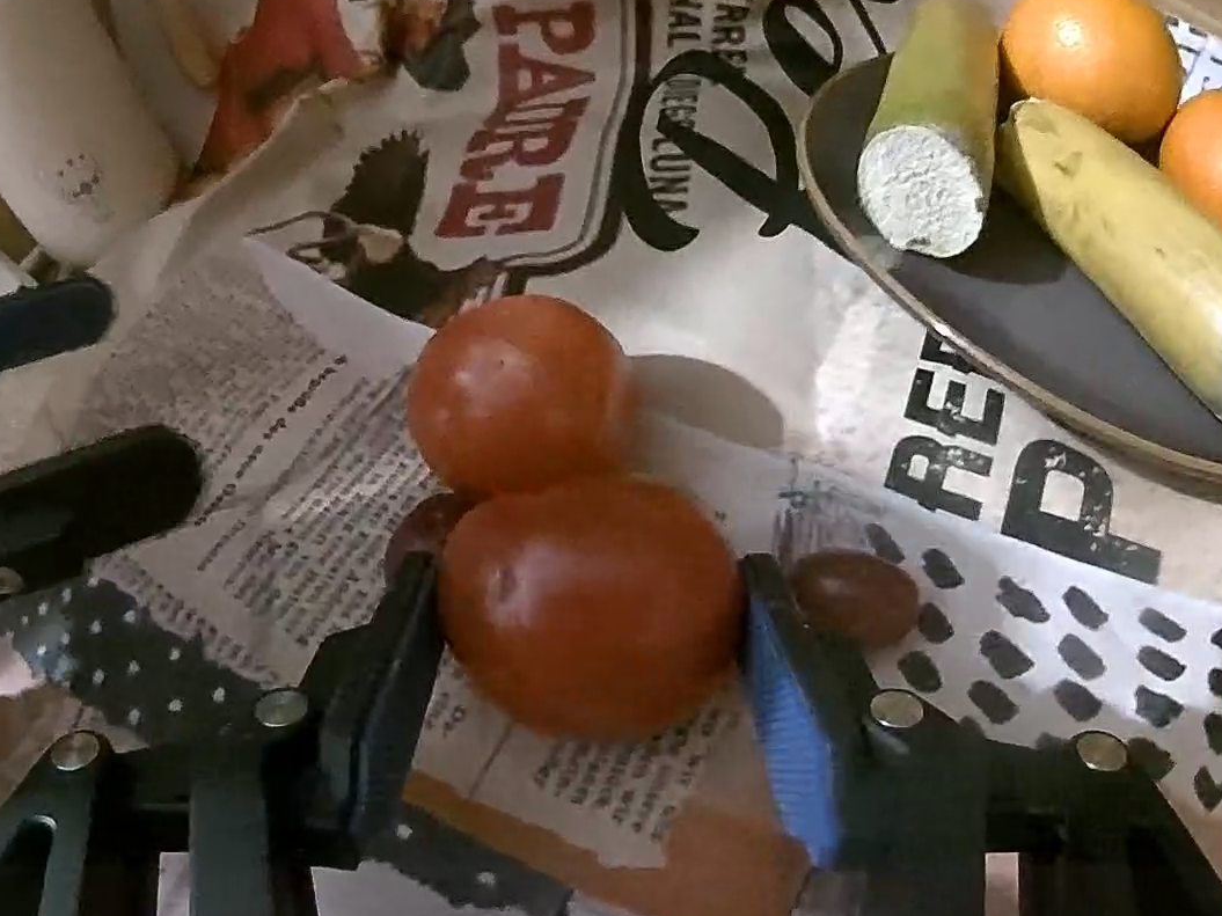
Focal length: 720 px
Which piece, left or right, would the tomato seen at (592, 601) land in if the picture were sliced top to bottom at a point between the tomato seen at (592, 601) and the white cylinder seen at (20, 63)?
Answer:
Right
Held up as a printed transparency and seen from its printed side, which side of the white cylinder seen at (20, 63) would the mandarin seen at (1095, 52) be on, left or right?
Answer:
Right
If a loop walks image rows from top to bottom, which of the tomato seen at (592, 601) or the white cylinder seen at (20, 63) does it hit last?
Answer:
The tomato
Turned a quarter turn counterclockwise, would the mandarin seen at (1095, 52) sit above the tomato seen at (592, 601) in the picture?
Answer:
Yes
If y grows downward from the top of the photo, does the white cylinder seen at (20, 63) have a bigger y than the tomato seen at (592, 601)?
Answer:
No
